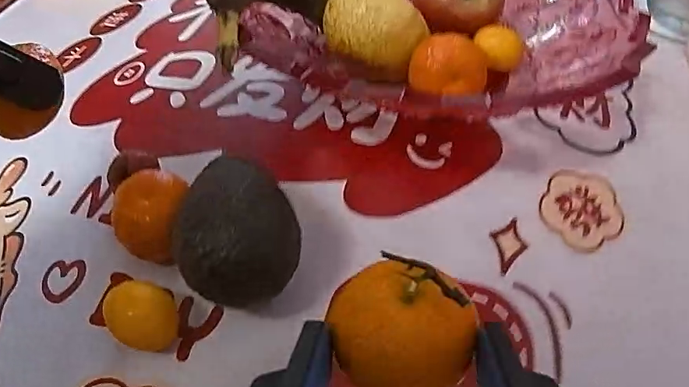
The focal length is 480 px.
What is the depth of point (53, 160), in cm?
26.4
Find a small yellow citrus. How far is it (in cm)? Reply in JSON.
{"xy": [140, 313], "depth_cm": 17.5}
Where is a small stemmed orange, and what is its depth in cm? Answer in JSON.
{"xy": [401, 332], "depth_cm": 10.8}
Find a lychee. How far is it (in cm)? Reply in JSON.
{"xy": [132, 163], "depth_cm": 22.6}
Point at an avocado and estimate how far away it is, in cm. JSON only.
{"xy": [234, 231], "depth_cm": 17.4}
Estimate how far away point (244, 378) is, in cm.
18.5
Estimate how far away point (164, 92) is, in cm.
31.0
